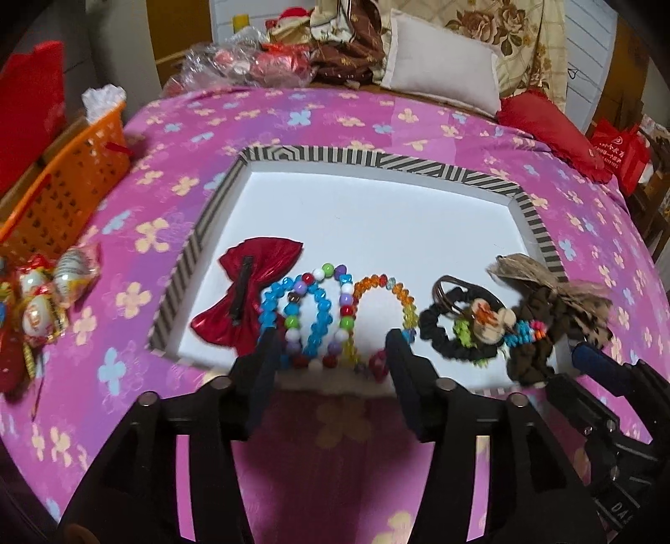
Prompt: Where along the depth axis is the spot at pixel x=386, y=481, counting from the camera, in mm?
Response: 121 millimeters.

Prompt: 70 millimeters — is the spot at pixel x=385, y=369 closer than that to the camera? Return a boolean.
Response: false

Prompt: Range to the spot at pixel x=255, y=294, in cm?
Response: It's 17.5 centimeters away.

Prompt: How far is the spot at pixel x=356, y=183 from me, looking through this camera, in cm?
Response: I'd estimate 26.5 centimeters.

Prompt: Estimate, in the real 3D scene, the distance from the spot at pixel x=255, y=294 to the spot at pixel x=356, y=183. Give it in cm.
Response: I get 16.5 centimeters.

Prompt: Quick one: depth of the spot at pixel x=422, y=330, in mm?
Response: Maybe 172 millimeters.

